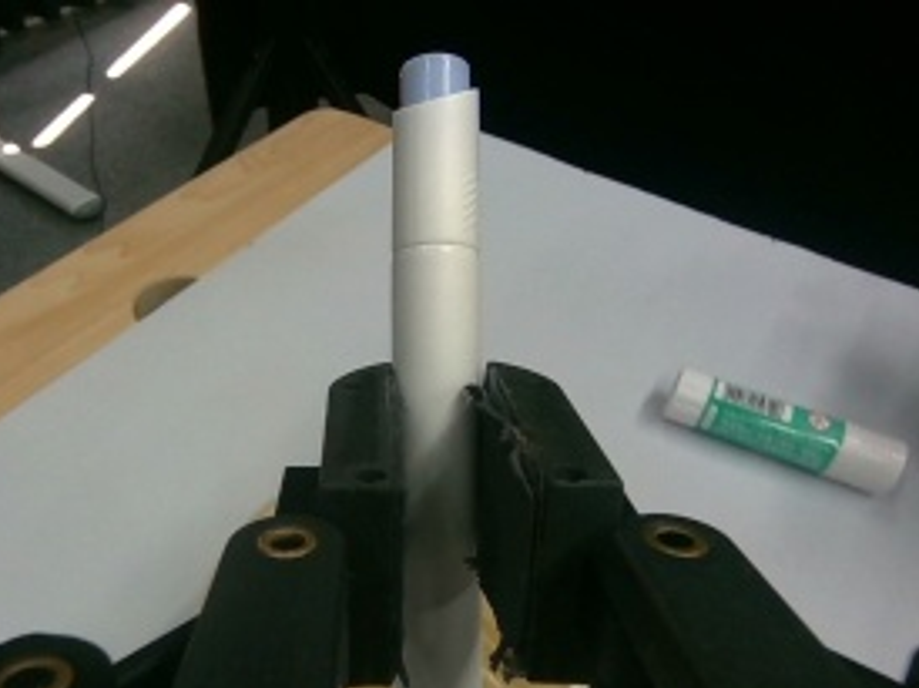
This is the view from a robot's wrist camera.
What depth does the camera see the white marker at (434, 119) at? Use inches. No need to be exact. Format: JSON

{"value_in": 4}

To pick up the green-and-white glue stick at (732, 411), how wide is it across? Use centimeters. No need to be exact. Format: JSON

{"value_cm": 2}

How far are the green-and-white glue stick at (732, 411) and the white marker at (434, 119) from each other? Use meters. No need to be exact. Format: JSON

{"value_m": 0.28}

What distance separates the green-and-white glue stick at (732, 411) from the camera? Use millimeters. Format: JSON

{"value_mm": 322}

